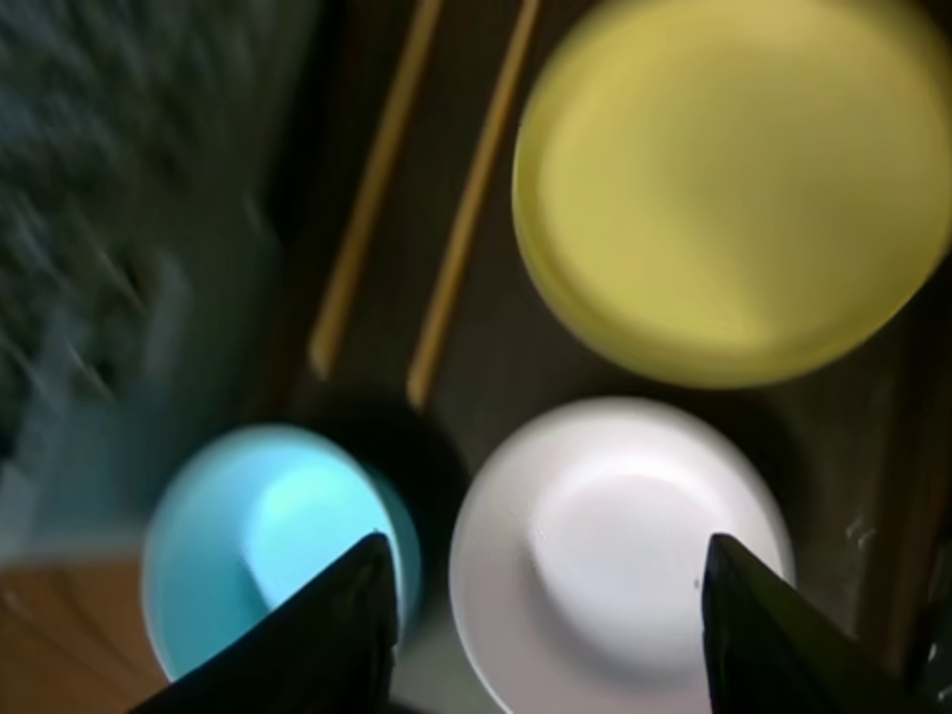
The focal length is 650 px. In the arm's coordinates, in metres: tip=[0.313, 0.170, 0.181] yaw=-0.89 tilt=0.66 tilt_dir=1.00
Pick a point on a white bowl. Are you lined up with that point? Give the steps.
White bowl: pixel (607, 492)
Spot straight below the gripper: (646, 519)
Gap right in the image ≈ -0.016 m
Gap up in the image ≈ 0.010 m
Image right, in the arm's axes = (cos(yaw), sin(yaw)) = (cos(-0.89), sin(-0.89)) = (0.629, -0.777)
Image up, in the arm's axes = (-sin(yaw), cos(yaw)) = (0.777, 0.629)
Move = gap right · image right + gap up · image up = -0.016 · (0.629, -0.777) + 0.010 · (0.777, 0.629) = (-0.002, 0.019) m
Target = tip + move = (0.313, 0.170) + (-0.002, 0.019) = (0.311, 0.189) m
Distance to move = √((-0.002)² + 0.019²) = 0.019 m
Lined up (within 0.02 m)? 0.019 < 0.02, so yes
